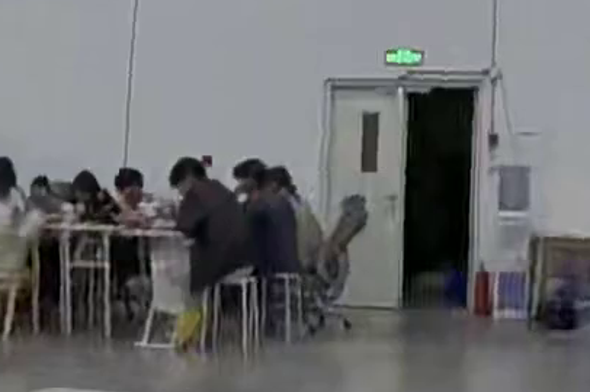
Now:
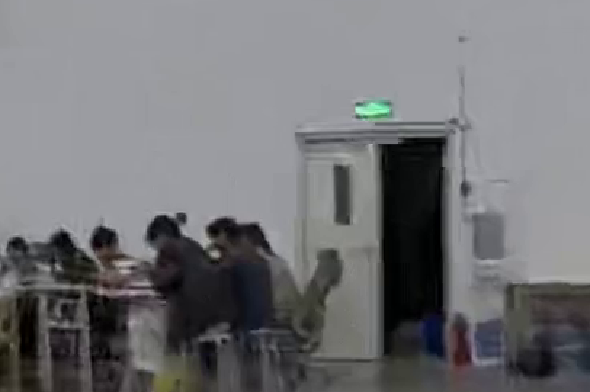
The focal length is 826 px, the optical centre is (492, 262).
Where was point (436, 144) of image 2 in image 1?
[466, 95]
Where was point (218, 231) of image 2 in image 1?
[244, 174]
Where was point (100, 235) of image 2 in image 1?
[125, 176]
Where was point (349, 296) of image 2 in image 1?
[373, 244]
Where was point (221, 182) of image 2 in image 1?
[247, 126]
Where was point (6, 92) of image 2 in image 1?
[34, 31]
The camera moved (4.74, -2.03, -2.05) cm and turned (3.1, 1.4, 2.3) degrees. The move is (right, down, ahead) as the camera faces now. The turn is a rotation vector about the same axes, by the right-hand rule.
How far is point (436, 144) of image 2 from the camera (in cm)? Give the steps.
Match in image 1: (466, 95)
Lens distortion: small
Without the rotation = (466, 95) rotated by (-3.1, -1.4, -2.3) degrees = (440, 142)
Shift in x = 440 − 436 = 4 px, too small to triangulate
Depth by eye ≈ 739.7 cm
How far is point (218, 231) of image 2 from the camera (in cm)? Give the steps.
Match in image 1: (244, 174)
Lens distortion: too large to triangulate
Depth by eye ≈ 548.1 cm
